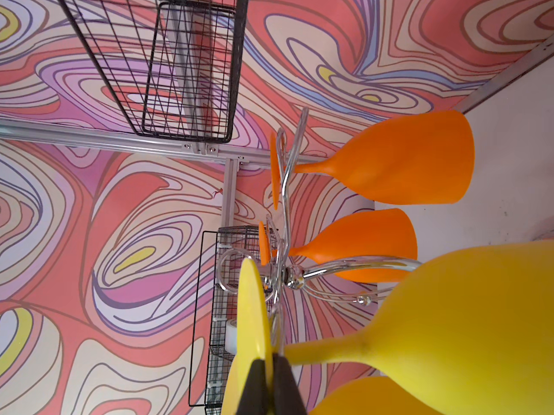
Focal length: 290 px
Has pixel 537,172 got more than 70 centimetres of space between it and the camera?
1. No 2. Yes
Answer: 1.
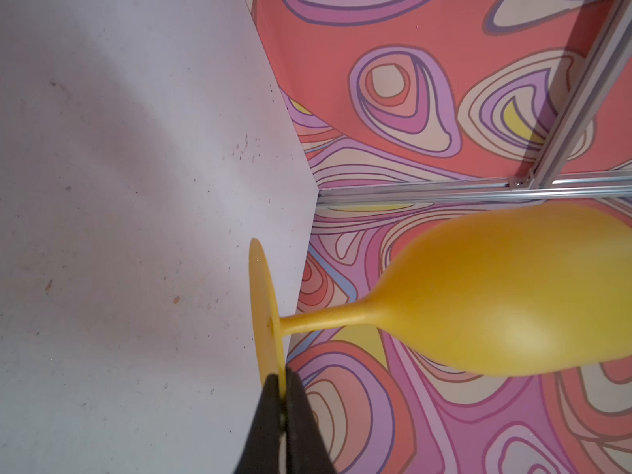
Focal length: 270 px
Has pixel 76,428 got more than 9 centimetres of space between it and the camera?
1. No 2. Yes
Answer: 2.
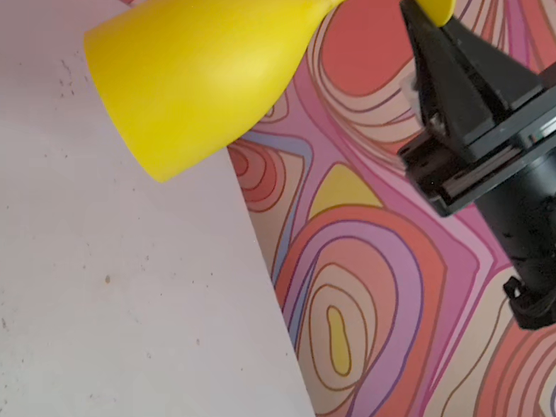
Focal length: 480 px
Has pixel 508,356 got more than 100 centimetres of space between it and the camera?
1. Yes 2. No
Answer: 2.
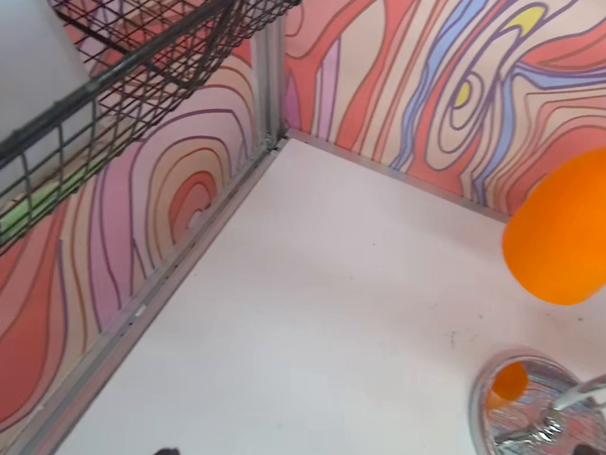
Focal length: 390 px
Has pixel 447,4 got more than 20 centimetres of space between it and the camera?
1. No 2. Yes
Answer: 2.
